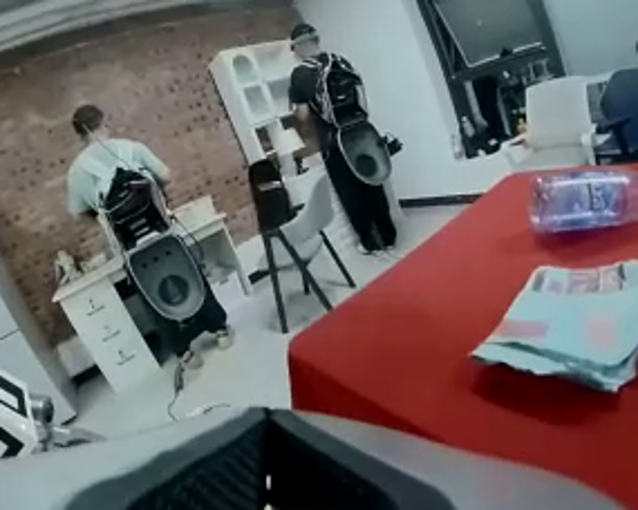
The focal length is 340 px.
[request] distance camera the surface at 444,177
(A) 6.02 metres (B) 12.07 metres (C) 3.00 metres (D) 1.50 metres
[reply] C
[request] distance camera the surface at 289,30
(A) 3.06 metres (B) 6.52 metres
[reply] A
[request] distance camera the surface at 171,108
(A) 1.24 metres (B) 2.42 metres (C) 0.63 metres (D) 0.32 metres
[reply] B
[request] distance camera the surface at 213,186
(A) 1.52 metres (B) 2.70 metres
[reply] B
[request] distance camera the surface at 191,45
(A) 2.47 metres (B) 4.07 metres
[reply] A
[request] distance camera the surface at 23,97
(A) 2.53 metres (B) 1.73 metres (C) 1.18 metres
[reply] B
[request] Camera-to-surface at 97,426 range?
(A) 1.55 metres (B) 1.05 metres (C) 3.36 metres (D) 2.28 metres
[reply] A
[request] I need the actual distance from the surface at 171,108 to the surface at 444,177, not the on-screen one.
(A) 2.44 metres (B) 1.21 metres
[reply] A
